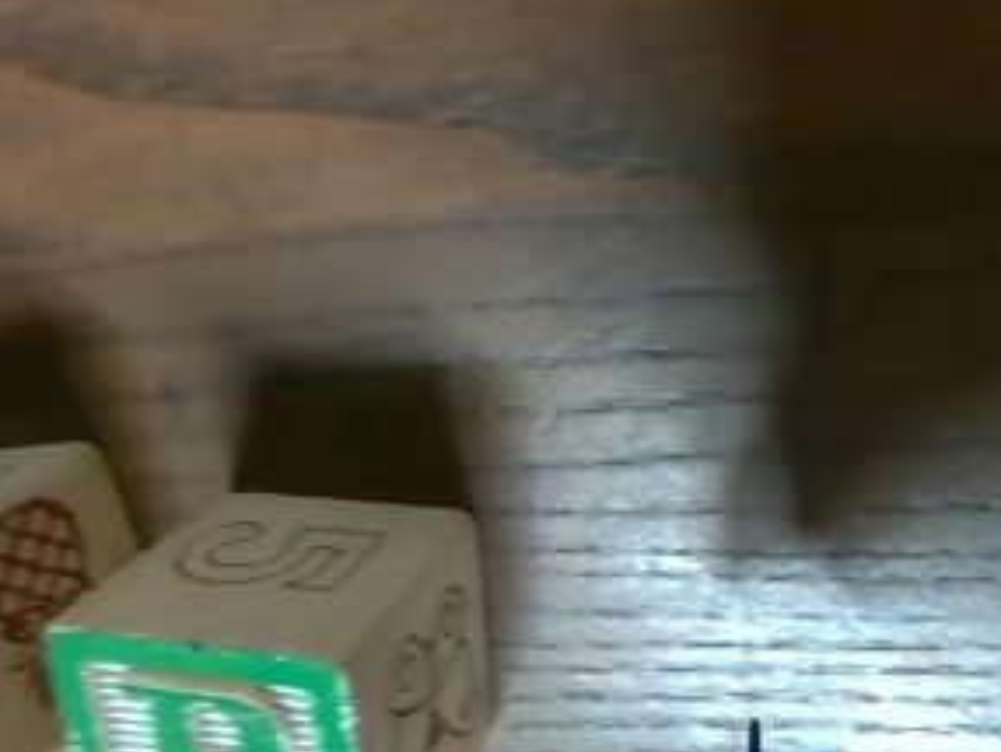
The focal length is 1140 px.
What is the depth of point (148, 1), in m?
0.108
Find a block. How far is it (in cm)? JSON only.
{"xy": [267, 659], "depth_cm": 9.6}
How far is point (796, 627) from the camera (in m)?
0.117
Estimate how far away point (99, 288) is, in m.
0.121
